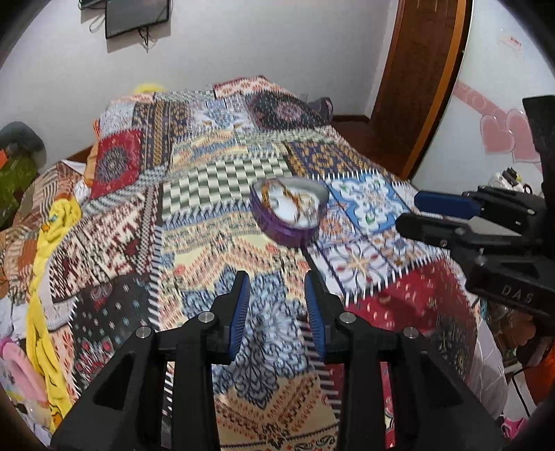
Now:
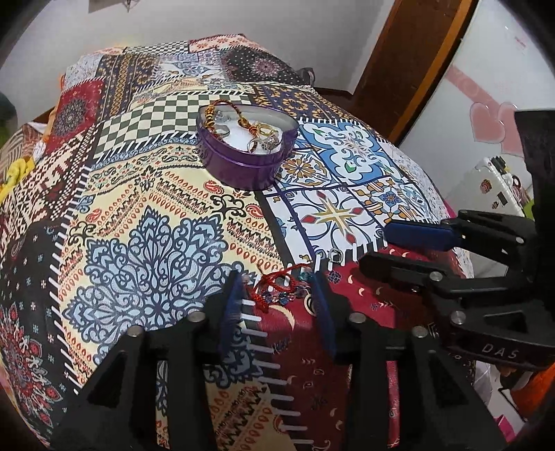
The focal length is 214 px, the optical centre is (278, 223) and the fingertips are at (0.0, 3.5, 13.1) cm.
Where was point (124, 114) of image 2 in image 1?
[178, 175]
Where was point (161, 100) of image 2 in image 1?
[212, 166]
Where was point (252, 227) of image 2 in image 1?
[303, 277]
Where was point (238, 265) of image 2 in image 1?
[296, 301]
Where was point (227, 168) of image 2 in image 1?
[280, 232]
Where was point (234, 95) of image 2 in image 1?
[272, 158]
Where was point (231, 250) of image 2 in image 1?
[291, 293]
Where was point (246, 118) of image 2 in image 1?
[289, 190]
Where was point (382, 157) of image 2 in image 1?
[396, 203]
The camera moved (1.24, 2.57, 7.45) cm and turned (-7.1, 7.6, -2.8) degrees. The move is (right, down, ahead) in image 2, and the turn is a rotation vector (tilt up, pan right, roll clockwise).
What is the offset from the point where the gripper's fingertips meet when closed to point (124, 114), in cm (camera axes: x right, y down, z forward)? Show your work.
Match in image 1: (178, 175)
Lens distortion: too large to triangulate
Depth ~ 18.7 cm
Right of the camera ~ -19.2 cm
Down from the camera ~ -13.6 cm
From the fingertips = (right, down, depth) - fingertips = (-19.2, -13.6, 18.7) - (0.0, 3.5, 13.1) = (-19.2, -17.1, 5.6) cm
Would the fingertips close on that exact spot? no
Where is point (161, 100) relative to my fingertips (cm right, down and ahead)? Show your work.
Match in image 1: (212, 166)
Lens distortion: too large to triangulate
Depth ~ 21.2 cm
Right of the camera ~ -15.2 cm
Down from the camera ~ -16.0 cm
From the fingertips = (right, down, depth) - fingertips = (-15.2, -16.0, 21.2) - (0.0, 3.5, 13.1) = (-15.2, -19.5, 8.1) cm
Would the fingertips close on that exact spot? no
